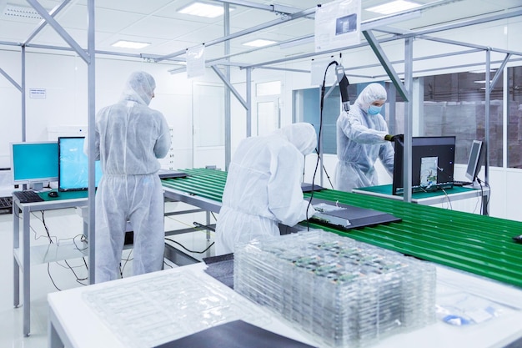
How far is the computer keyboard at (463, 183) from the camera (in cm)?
339.8
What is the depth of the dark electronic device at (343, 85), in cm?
207.2
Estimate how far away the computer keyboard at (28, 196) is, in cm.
299.4
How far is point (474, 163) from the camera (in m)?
3.389
